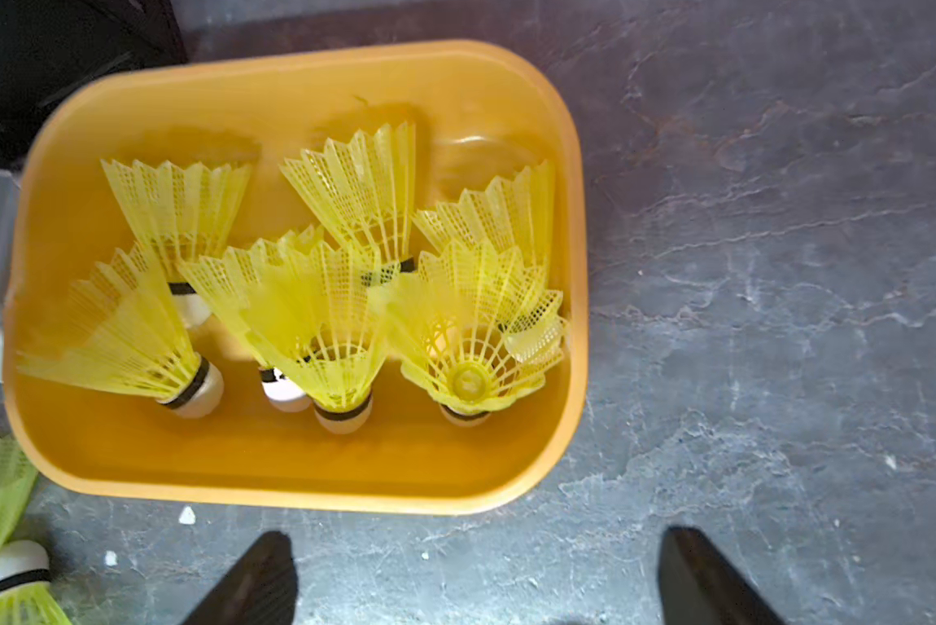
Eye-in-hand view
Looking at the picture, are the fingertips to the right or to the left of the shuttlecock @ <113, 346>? right
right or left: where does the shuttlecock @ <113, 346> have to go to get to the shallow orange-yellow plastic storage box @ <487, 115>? right
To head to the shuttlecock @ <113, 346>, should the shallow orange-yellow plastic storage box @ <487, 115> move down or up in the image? down
